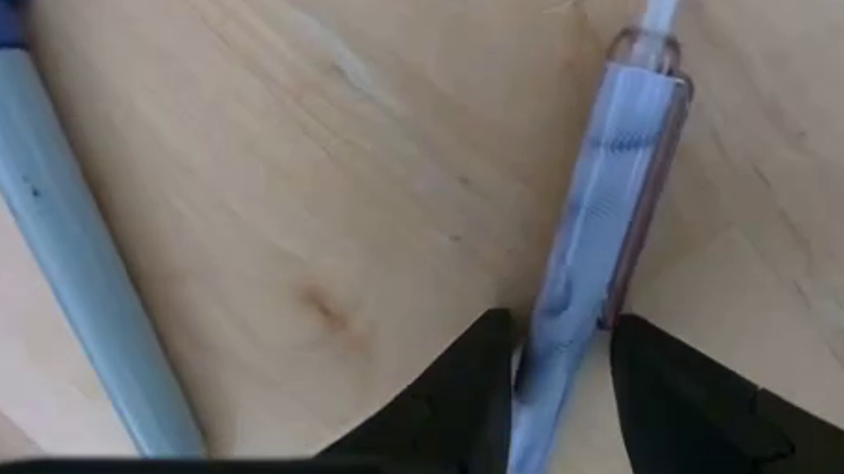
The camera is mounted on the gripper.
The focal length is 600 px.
Were the photo reflected across its vertical midline, where would the barrel at (554, 331) end up, right or left?
left

To push the barrel at (554, 331) off the farther of the photo's left and right edges, which side of it do I poke, right or left?
right

Does the grey-blue pen at (601, 194) appear somewhere other than left of the photo's centre?
yes

